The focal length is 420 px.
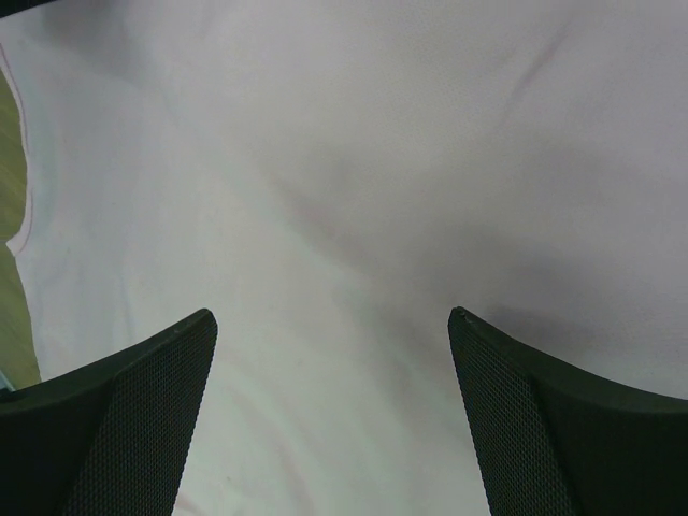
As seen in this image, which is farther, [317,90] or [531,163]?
[317,90]

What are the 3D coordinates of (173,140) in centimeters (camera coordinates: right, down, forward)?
(-10.0, -6.9, 24.1)

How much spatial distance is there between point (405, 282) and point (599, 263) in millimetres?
72

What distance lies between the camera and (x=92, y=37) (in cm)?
26.1

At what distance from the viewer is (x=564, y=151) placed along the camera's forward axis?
0.446ft

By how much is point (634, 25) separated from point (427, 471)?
0.615 ft

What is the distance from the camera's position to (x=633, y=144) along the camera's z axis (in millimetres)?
126

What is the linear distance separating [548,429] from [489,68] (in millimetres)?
118

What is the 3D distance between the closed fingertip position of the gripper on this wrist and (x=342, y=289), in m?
0.050

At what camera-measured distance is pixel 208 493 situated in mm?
311

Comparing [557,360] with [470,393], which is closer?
[557,360]

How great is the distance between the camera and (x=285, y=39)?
0.184 m

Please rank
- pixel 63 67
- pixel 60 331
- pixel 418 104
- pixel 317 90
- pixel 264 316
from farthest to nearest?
1. pixel 60 331
2. pixel 63 67
3. pixel 264 316
4. pixel 317 90
5. pixel 418 104

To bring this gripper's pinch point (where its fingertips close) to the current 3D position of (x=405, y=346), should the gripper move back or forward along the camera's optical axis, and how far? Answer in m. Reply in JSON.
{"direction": "forward", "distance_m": 0.037}

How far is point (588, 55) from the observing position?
0.416 ft

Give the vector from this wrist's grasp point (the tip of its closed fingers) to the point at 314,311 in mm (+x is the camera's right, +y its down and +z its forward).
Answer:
(-10, 6, 62)

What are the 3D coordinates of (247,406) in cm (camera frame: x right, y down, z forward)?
(-6.1, 9.0, 25.9)

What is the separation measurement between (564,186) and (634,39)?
45 mm

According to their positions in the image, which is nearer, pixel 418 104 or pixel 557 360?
pixel 557 360

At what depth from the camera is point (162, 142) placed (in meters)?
0.246

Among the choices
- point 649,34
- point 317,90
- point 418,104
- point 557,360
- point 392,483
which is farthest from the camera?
point 392,483

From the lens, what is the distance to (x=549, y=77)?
134 millimetres

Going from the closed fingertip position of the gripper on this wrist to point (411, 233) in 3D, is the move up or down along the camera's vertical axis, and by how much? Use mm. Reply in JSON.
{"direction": "up", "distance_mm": 30}

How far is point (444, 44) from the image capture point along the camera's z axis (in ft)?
0.488

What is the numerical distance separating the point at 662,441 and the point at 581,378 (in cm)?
3.6

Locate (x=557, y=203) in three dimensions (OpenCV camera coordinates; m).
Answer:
(0.071, -0.019, 0.141)

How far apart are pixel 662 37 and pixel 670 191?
4.3 centimetres
